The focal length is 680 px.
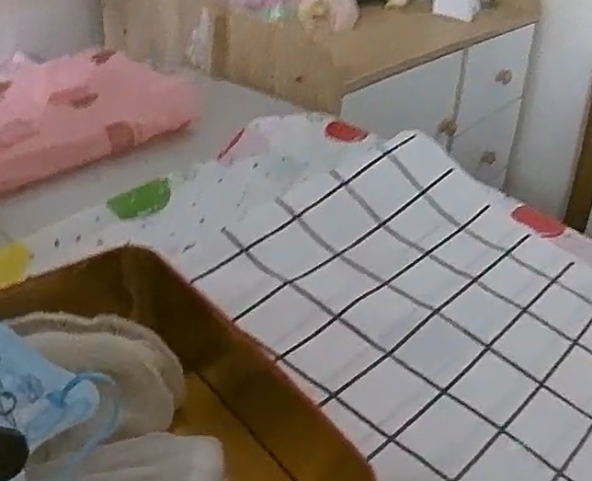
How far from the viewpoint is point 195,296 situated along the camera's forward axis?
302 mm

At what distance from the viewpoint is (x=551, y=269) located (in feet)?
1.483

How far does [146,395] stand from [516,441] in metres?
0.187

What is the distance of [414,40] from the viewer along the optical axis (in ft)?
2.579

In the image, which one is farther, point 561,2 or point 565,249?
point 561,2

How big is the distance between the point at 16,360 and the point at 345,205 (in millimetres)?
299

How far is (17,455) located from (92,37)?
724mm

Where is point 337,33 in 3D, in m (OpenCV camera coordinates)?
(0.054, -0.236, 0.760)

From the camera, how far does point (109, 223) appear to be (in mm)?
454

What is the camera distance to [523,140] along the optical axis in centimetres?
116.0

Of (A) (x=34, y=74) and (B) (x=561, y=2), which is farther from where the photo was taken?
(B) (x=561, y=2)

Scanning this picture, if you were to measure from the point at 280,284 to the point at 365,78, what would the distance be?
330 millimetres

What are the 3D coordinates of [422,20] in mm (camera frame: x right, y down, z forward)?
(174, -291, 867)

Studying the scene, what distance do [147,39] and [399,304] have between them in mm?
474

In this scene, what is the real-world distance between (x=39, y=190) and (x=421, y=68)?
0.461 metres

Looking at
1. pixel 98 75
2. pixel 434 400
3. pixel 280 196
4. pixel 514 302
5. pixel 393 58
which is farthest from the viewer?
pixel 393 58

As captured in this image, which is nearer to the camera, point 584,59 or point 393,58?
point 393,58

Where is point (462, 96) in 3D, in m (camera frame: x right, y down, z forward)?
(0.225, -0.194, 0.882)

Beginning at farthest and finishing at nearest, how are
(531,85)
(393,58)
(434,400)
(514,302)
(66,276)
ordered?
1. (531,85)
2. (393,58)
3. (514,302)
4. (434,400)
5. (66,276)

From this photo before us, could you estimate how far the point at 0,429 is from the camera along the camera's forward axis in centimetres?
17.4

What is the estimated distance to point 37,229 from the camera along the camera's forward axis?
0.443m

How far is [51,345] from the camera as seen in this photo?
0.916 ft

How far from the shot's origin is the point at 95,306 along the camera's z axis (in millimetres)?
328
